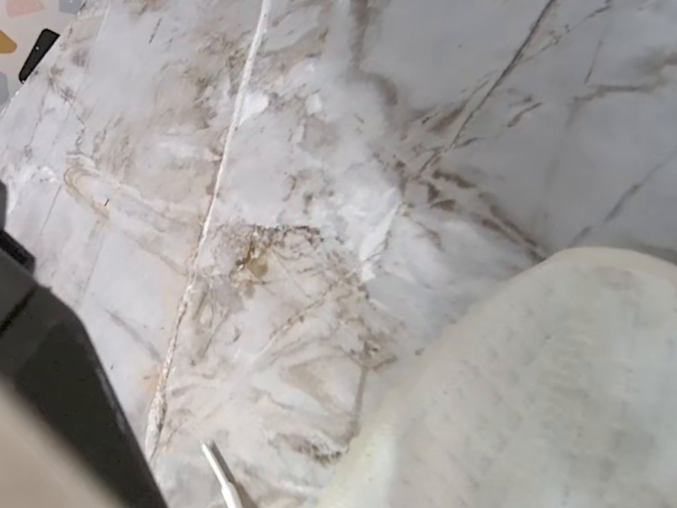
What's the camera depth reading for the spot at pixel (323, 378)?
A) 87 millimetres B) 404 millimetres C) 242 millimetres D) 145 millimetres
C
How far is the spot at pixel (24, 190) from where the picture was taken?
A) 837 millimetres B) 436 millimetres C) 227 millimetres
B
Determine whether the spot at pixel (213, 370) or the spot at pixel (575, 309) is closer to the camera.
A) the spot at pixel (213, 370) B) the spot at pixel (575, 309)
B
Give the depth of the spot at pixel (332, 122) relative to the camera.
A) 141 millimetres B) 33 millimetres C) 68 millimetres D) 292 millimetres
D
So how far away from us is the spot at pixel (527, 167) in this picture?
A) 236 millimetres B) 140 millimetres
A
